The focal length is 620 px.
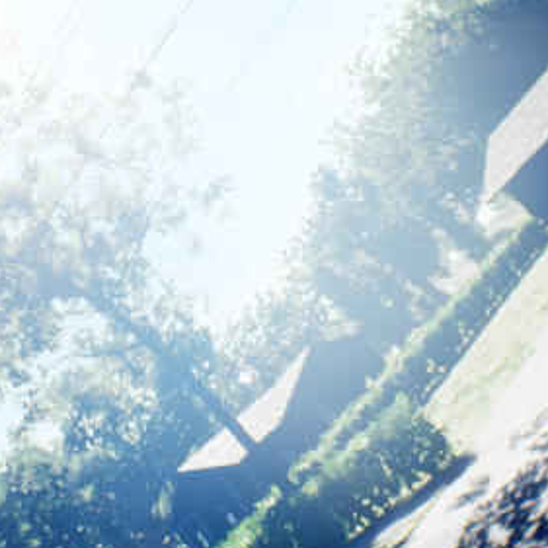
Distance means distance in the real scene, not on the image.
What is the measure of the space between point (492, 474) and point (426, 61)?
38.8m

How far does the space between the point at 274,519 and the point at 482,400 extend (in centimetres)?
839

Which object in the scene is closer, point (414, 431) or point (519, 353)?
point (414, 431)

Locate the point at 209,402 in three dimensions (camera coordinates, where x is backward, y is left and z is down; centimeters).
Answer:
(-2964, 312, 533)

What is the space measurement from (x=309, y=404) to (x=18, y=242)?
24.3 m

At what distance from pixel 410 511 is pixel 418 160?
42.3 meters

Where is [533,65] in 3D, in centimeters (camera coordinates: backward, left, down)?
(-5039, -2043, -1711)

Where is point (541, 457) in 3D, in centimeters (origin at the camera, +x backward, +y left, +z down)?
(-1392, -499, 324)

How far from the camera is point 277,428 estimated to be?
4395 cm

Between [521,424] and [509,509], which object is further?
[521,424]

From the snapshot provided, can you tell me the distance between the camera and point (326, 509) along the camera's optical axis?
2261cm

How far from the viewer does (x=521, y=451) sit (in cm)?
1518

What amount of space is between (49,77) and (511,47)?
40585 millimetres

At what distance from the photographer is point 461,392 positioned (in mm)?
28542

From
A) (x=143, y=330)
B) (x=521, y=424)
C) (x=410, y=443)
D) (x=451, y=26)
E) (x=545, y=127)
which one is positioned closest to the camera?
(x=521, y=424)

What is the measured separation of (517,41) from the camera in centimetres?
5009

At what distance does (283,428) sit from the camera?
4359 cm

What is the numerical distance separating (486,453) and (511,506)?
459 cm

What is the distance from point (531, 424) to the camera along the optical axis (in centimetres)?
1650

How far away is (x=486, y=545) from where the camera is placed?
42.0ft

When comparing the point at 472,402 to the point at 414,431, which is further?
the point at 472,402

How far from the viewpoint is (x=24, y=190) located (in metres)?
24.1

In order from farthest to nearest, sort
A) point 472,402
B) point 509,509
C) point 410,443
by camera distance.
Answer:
1. point 472,402
2. point 410,443
3. point 509,509
